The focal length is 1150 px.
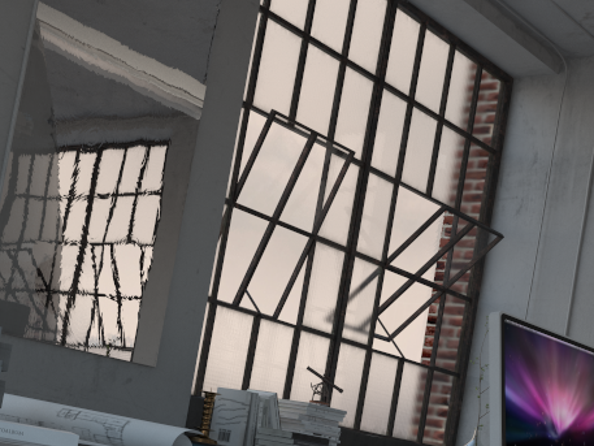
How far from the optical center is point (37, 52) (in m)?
4.00

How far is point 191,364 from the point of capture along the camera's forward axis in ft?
15.1

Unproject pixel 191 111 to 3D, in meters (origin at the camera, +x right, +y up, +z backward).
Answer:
(-0.41, 0.43, -4.57)

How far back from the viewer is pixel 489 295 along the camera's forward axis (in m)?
6.80

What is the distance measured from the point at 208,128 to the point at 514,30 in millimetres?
2489

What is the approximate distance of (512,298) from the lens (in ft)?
22.0

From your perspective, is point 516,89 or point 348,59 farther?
point 516,89

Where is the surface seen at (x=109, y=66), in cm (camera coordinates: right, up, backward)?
(-68, 56, -425)

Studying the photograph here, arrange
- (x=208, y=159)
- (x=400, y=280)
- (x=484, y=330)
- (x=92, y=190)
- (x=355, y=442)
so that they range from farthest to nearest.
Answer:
(x=484, y=330)
(x=400, y=280)
(x=355, y=442)
(x=208, y=159)
(x=92, y=190)

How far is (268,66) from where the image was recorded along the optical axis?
17.8 ft

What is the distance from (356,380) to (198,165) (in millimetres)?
1849

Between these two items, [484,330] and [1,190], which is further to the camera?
[484,330]

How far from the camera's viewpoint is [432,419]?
6536mm

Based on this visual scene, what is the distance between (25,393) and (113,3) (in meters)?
1.44

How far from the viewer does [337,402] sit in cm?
585

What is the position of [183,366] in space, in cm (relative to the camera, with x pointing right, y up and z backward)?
(-45, -57, -456)

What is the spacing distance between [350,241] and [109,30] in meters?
2.07

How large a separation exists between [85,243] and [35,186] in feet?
0.96

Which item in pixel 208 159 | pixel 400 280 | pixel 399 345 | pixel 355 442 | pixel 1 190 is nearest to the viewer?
pixel 1 190

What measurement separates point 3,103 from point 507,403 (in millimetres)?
1938

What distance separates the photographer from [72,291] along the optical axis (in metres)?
4.11

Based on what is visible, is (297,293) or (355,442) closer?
(355,442)

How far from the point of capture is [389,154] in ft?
20.3
